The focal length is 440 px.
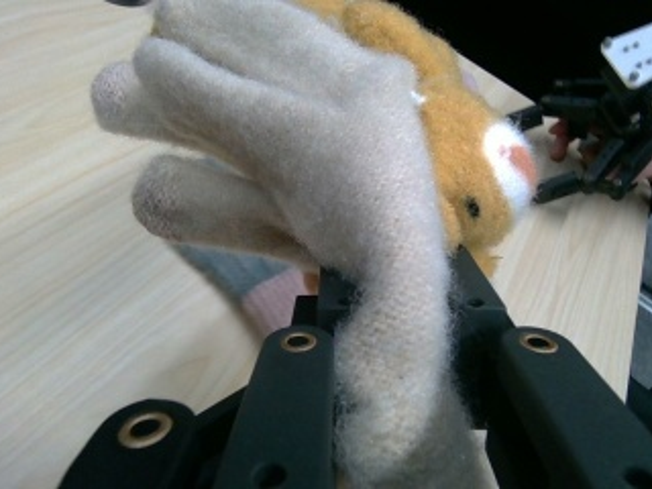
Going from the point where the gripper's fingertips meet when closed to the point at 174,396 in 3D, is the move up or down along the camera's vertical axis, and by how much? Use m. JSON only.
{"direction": "down", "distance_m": 0.067}

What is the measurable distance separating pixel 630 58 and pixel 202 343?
1.233ft

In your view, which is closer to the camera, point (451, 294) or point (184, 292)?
point (451, 294)

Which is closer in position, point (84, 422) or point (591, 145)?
point (84, 422)

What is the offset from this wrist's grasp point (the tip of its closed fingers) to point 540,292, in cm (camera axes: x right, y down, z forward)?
(14.8, 2.9, 21.6)

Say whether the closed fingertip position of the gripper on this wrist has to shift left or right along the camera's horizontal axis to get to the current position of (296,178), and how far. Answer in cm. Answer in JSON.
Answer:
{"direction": "left", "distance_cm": 2.2}

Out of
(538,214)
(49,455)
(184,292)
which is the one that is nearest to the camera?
(49,455)

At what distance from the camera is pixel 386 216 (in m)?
0.082

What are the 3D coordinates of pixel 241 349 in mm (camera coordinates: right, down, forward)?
(-45, 57, 242)

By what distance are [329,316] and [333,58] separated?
5.5 cm

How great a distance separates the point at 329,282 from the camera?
0.091 m

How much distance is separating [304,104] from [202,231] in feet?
0.133

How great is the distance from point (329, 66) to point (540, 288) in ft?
0.974

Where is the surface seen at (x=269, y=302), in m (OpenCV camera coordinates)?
(-0.030, 0.032, 0.243)

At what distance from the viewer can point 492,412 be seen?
0.076 meters

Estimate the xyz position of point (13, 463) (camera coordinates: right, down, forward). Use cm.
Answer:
(-12.9, 9.1, 19.0)

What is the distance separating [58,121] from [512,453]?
32.5 centimetres

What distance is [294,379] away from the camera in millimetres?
64

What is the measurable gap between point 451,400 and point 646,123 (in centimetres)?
38.0

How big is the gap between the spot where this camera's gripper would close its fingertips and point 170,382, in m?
0.157

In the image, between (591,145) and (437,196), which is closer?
(437,196)

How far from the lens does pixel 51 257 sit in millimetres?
243

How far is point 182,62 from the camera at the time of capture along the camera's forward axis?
100 mm

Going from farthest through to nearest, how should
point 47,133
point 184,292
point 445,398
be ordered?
point 47,133 > point 184,292 > point 445,398

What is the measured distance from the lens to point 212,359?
235 mm

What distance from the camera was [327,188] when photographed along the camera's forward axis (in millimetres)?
87

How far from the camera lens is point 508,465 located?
69 millimetres
